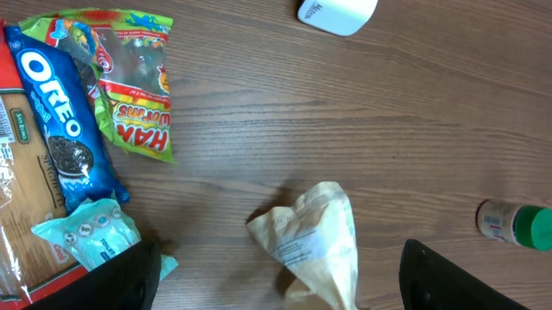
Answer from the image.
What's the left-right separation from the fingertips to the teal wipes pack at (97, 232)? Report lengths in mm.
left by 173 mm
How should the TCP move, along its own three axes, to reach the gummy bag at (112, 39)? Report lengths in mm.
left by 156 mm, up by 55 mm, forward by 215 mm
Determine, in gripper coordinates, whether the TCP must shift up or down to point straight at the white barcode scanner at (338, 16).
up
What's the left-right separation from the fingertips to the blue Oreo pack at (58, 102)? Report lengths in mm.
left by 213 mm
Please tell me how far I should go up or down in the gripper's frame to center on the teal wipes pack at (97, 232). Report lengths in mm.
down by 112 mm
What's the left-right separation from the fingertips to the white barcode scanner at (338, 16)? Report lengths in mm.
right by 80 mm
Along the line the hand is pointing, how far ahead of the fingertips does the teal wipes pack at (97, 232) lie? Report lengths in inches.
~5.4 in
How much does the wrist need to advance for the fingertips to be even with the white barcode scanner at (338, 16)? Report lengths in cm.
~33.5 cm
